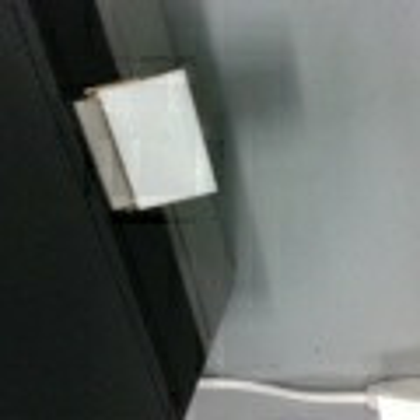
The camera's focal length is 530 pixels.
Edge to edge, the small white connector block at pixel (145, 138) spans 0.039m.
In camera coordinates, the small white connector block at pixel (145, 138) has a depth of 0.187m.
